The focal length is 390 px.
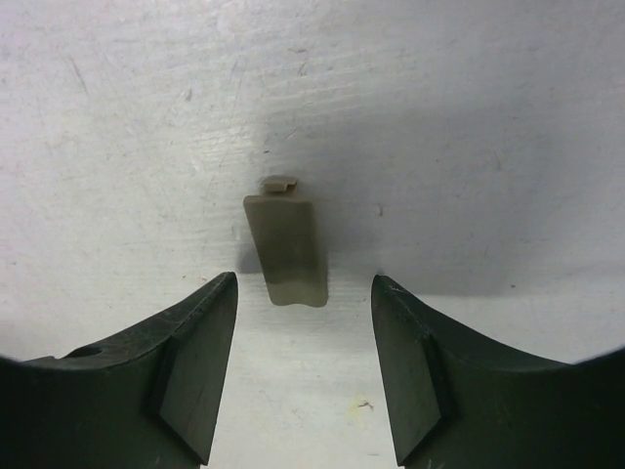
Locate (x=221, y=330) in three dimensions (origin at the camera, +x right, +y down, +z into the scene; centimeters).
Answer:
(-2.8, 3.1, 12.3)

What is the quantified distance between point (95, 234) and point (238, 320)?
7.0 cm

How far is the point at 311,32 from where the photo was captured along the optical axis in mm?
104

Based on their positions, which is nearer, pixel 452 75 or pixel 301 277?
pixel 452 75

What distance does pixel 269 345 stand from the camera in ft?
0.59

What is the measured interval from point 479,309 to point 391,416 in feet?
0.20

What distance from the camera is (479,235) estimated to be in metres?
0.13

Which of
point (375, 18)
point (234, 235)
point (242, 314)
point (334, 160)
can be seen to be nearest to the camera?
point (375, 18)

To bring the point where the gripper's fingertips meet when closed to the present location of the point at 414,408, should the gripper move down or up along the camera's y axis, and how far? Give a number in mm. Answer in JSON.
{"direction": "down", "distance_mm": 22}

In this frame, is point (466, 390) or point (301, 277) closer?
point (466, 390)

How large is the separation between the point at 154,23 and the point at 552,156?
0.12 meters

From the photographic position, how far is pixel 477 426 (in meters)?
0.06

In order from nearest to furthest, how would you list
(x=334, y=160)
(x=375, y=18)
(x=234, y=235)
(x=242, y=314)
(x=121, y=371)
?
1. (x=121, y=371)
2. (x=375, y=18)
3. (x=334, y=160)
4. (x=234, y=235)
5. (x=242, y=314)

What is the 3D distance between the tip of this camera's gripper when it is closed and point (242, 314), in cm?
3.9

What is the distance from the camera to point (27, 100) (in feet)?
0.42

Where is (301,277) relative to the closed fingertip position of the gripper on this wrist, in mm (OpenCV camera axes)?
(-1, -1, 0)

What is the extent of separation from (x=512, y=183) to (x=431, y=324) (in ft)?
0.19

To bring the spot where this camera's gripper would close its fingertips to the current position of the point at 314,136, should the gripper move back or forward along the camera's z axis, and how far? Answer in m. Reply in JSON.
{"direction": "back", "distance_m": 0.029}

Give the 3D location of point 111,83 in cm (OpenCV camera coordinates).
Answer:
(-6.2, -4.7, 12.0)

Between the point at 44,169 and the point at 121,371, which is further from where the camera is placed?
the point at 44,169

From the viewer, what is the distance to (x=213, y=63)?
11.2 cm

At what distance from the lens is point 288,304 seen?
16.0 centimetres

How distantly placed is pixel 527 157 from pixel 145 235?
13.9 cm

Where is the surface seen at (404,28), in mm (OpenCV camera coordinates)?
(25, -53, 100)

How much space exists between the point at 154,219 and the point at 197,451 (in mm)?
85

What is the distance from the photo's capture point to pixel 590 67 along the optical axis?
3.88 inches

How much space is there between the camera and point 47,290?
18.3cm
